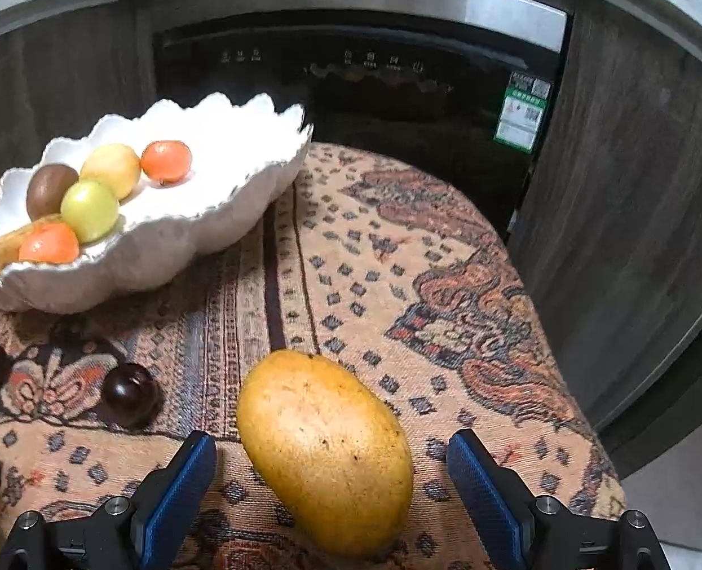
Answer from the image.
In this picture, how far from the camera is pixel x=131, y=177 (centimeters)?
I'd say 24.0 cm.
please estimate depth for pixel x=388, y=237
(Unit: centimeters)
23.9 cm, roughly.
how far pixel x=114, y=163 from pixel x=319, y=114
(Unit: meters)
0.271 m
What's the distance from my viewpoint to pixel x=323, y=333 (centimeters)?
Depth: 17.0 cm.
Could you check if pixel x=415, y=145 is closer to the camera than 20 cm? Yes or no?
no
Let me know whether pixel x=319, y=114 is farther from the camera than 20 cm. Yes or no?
yes
